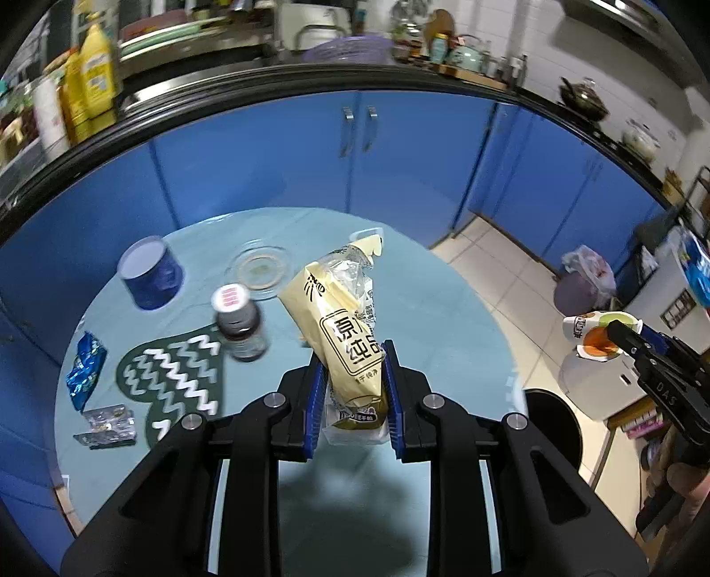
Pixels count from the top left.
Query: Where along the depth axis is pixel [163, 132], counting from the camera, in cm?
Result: approx. 25 centimetres
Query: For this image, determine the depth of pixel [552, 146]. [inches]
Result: approx. 36 inches
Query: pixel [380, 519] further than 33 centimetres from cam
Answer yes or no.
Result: no
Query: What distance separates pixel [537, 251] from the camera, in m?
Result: approx. 1.29 metres
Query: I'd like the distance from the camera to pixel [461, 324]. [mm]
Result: approx. 283 millimetres
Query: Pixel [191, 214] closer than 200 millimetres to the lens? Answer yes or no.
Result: no
